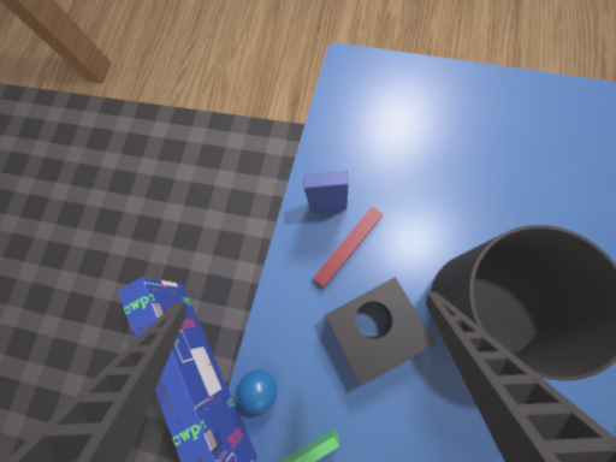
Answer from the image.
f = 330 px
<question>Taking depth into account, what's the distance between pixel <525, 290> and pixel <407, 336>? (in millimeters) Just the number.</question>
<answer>139</answer>
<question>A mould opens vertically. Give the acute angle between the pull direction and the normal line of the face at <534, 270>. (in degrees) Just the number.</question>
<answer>90</answer>
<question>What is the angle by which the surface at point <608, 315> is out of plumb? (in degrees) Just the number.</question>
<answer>0</answer>
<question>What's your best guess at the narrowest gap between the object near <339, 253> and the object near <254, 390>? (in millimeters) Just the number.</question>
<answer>103</answer>
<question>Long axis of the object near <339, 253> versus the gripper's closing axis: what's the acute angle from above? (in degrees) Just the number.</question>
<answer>48</answer>
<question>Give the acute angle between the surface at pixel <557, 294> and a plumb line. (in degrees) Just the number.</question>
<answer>0</answer>
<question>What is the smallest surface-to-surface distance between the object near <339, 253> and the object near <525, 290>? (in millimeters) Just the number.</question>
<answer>85</answer>
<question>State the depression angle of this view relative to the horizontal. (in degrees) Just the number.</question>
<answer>75</answer>
